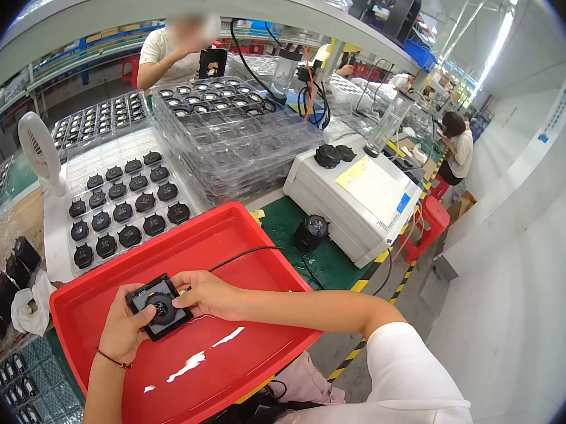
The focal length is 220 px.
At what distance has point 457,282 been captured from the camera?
156.7 cm

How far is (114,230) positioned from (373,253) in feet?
1.779

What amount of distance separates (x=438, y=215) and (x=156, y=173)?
1724 millimetres

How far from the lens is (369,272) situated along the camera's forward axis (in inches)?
19.55

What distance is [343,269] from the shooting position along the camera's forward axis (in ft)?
1.586

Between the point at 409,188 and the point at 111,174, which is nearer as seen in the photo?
the point at 111,174

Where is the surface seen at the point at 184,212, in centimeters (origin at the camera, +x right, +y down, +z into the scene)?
(-20.2, 0.0, 41.6)

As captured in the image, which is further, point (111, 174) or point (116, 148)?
point (116, 148)

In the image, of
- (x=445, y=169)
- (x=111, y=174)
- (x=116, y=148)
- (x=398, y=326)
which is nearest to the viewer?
(x=398, y=326)

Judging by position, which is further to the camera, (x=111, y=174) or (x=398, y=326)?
(x=111, y=174)

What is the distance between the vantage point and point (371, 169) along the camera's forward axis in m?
0.526

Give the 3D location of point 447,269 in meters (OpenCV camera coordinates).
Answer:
(1.556, 0.527, 1.567)

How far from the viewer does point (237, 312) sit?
26.8 cm

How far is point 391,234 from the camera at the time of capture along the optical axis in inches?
15.89

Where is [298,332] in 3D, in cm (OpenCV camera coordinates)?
(2.5, 20.2, 32.4)

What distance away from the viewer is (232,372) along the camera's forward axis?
0.259m

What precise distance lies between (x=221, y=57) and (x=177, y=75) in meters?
0.370

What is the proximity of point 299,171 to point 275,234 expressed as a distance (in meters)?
0.152

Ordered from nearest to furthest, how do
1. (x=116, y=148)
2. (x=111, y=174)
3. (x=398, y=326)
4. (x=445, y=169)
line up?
(x=398, y=326)
(x=111, y=174)
(x=116, y=148)
(x=445, y=169)

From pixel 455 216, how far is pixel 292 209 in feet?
7.625

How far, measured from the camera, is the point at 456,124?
148.5cm

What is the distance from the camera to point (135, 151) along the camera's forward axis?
1.596 feet

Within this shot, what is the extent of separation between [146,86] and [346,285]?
1015mm
